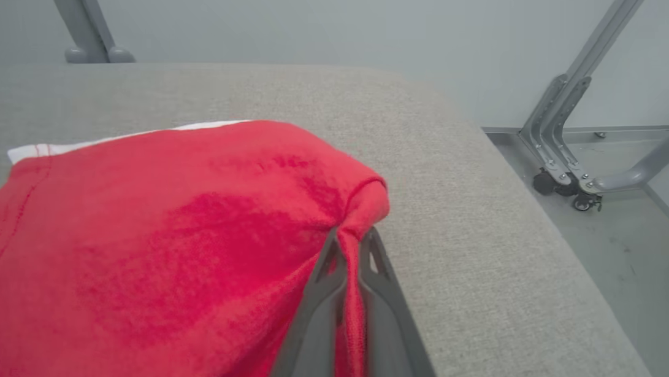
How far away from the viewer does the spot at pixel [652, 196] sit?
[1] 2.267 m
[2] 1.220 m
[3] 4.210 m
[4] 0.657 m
[4]
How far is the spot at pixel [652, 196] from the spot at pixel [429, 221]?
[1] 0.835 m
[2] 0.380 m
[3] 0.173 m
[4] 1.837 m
[1]
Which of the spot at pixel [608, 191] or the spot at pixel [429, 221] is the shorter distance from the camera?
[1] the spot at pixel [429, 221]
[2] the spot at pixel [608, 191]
[1]
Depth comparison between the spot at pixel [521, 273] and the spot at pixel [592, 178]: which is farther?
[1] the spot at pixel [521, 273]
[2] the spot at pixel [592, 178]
[2]
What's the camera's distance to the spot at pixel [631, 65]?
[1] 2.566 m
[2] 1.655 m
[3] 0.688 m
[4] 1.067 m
[3]
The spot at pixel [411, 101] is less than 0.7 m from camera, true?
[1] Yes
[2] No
[1]
